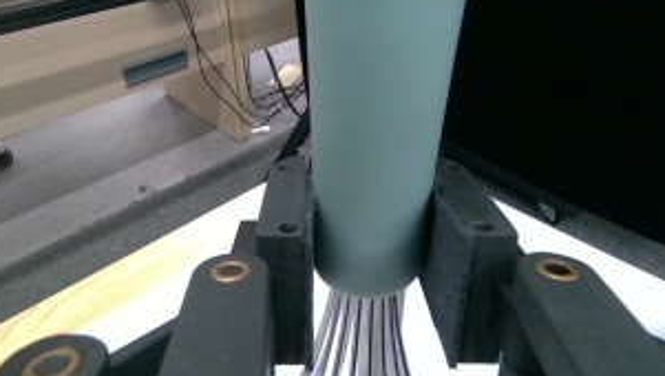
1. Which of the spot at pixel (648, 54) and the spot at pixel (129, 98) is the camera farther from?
spot at pixel (129, 98)
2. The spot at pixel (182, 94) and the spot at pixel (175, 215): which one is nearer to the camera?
spot at pixel (175, 215)
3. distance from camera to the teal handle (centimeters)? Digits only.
7.6
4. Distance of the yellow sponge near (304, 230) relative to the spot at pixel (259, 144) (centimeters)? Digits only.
Yellow sponge not found
